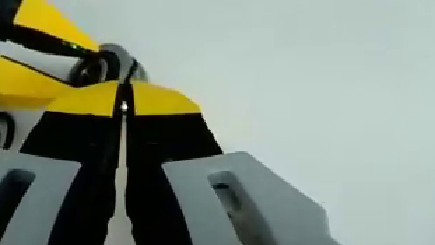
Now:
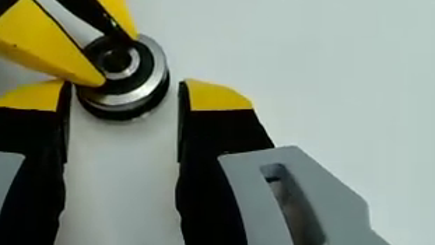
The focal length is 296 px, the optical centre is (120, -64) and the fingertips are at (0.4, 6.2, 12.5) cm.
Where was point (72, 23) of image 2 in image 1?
[49, 60]
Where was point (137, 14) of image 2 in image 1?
[94, 31]
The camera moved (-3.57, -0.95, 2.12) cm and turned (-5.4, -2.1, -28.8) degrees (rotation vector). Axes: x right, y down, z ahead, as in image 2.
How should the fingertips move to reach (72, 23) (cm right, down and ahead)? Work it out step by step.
Same point in image 1: (49, 60)
Lens distortion: too large to triangulate
Estimated depth ≈ 17.6 cm
Right of the camera ≈ -3.0 cm
Down from the camera ≈ 5.4 cm
From the fingertips = (right, down, depth) - fingertips = (-3.0, 5.4, 17.6) - (0.4, 6.2, 12.5) = (-3.4, -0.8, 5.1) cm
Is that point where the fingertips would close? no
